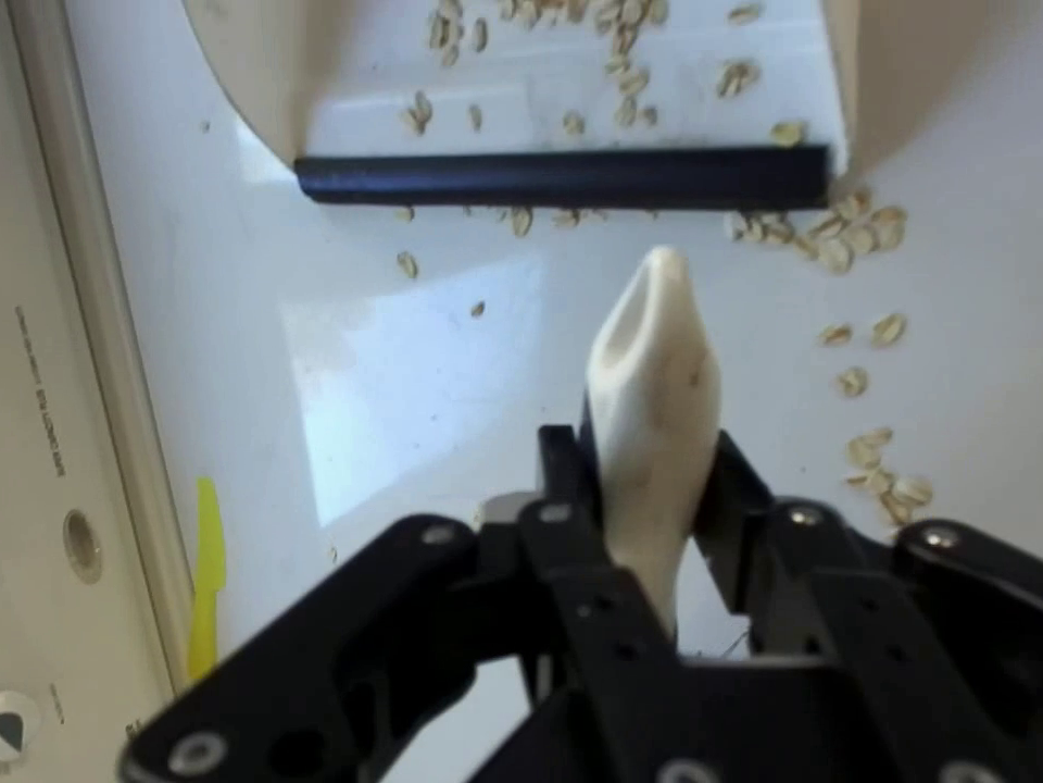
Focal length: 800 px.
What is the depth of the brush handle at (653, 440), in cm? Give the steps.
True size ≈ 2.3 cm
Opposite edges: (593, 440), (716, 440)
Size in pixels = 716 − 593 = 123 px
Depth = focal length × true size ÷ size in pixels = 800 × 2.3 ÷ 123 = 15.0 cm
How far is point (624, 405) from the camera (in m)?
0.148
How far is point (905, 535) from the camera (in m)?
0.123
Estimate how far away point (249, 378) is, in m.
0.384
